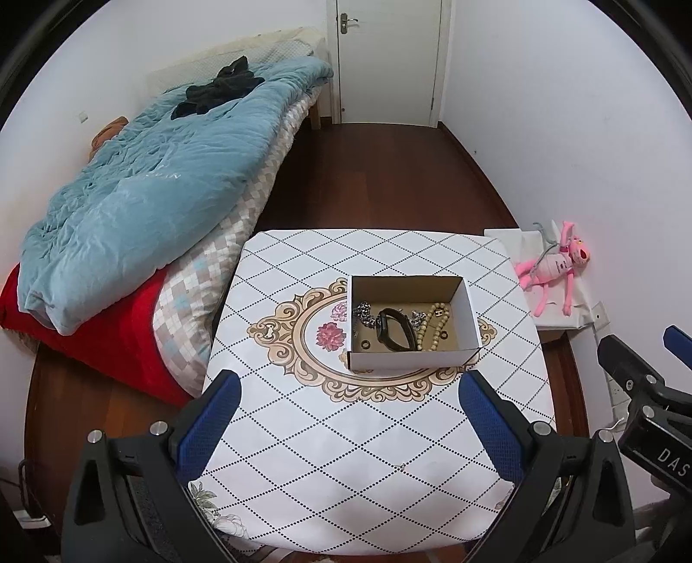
range the desk @ (346, 454) to the cardboard box @ (414, 361): 15.8 cm
depth to pixel (330, 500): 27.0 cm
less depth (the desk @ (346, 454) vs pixel (408, 389)): the desk @ (346, 454)
nearest to cam (pixel (513, 257)|pixel (391, 339)): pixel (391, 339)
farther of pixel (259, 468) and pixel (406, 164): pixel (406, 164)
distance from camera to the cardboard box @ (414, 361): 34.7 cm
range to pixel (345, 111): 188.7 cm
distance between pixel (345, 111) and pixel (259, 468): 240.3 cm
